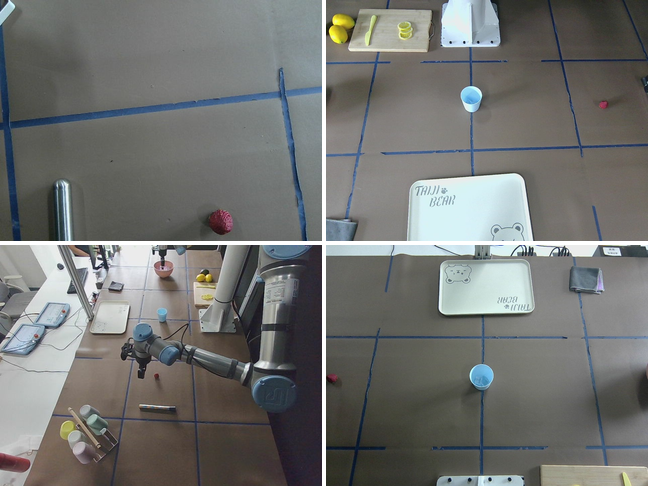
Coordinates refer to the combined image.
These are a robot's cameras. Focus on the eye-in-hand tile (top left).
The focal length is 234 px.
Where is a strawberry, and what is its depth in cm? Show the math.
Position in the image: (221, 221)
Endpoints: (208, 222), (233, 222)
Size in pixels = 233 - 208 = 25 px
True size ≈ 3.2 cm
Distance = focal length · true size / size in pixels = 234 · 3.2 / 25 = 30.0 cm
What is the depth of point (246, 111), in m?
0.345
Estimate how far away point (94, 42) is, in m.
0.336
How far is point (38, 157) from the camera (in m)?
0.320
